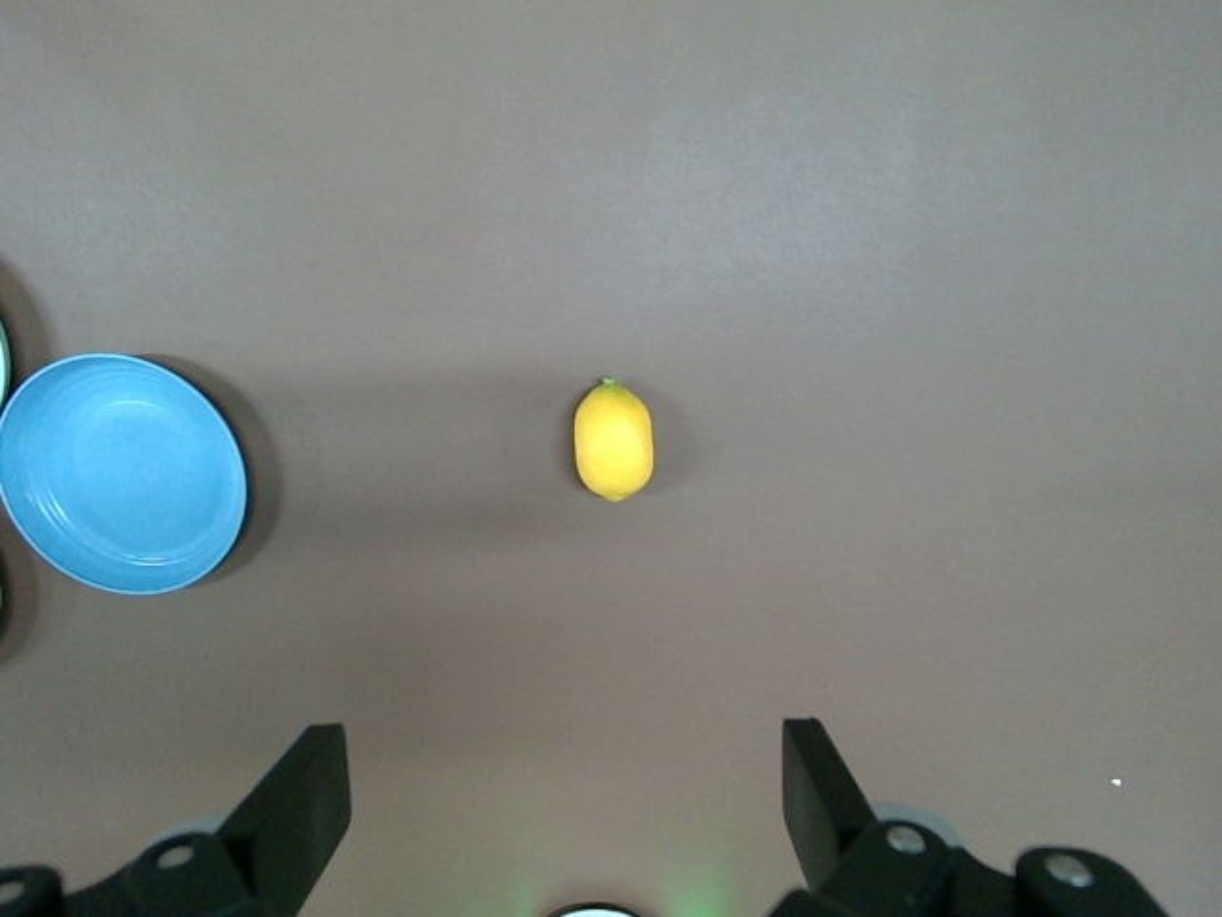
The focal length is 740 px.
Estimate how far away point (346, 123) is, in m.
0.543
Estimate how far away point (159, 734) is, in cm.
66.4
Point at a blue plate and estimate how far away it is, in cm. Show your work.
Location: (121, 463)
Opposite edges: (123, 356), (123, 593)
Span in pixels = 593 − 356 = 237 px
Real span ≈ 19.6 cm
Depth = focal length × real span ÷ span in pixels = 740 × 19.6 ÷ 237 = 61.2 cm
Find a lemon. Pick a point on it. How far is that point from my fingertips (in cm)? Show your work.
Where the fingertips would meet: pixel (566, 730), depth ≈ 16.4 cm
Lemon: pixel (613, 430), depth ≈ 53.9 cm
Ahead = object depth − fingertip depth = 53.9 − 16.4 = 37.5 cm
Right of the fingertips ≈ 1.0 cm
Down from the fingertips ≈ -8.2 cm
Distance = √(ahead² + right² + down²) = √(37.5² + 1.0² + (-8.2)²) = 38.4 cm
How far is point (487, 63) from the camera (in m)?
0.532
